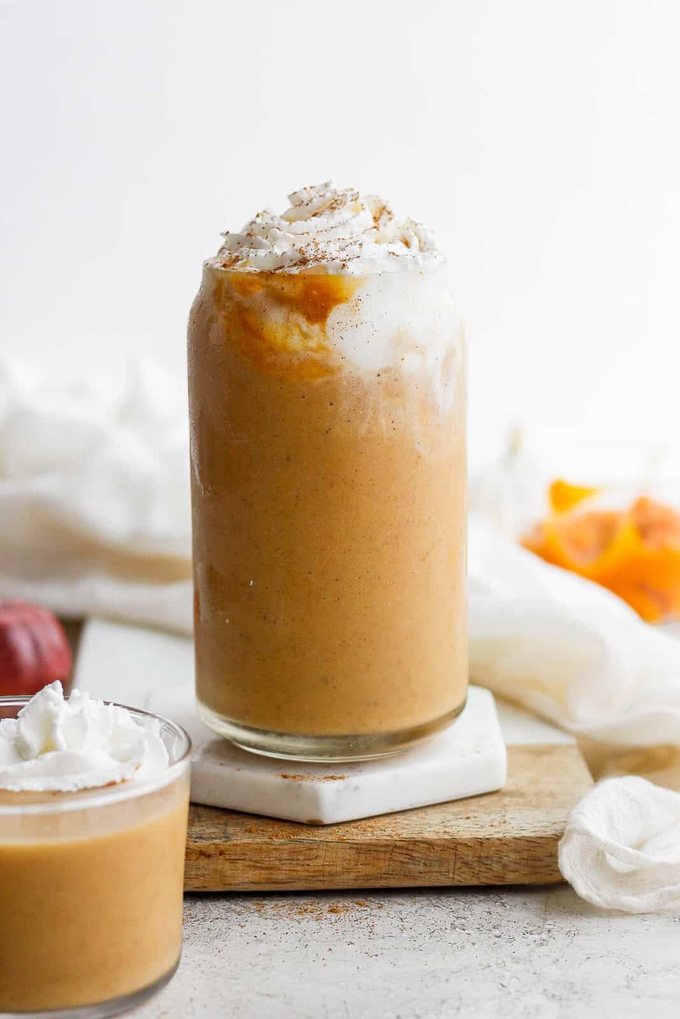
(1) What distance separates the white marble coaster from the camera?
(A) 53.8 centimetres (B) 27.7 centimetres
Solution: A
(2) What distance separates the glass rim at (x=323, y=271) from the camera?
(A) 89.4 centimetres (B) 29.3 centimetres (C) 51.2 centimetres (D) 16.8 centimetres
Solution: C
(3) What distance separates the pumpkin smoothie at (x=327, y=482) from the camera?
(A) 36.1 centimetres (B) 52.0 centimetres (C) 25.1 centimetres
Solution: B
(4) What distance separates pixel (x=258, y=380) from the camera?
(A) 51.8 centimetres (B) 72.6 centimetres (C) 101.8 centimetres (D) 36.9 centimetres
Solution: A
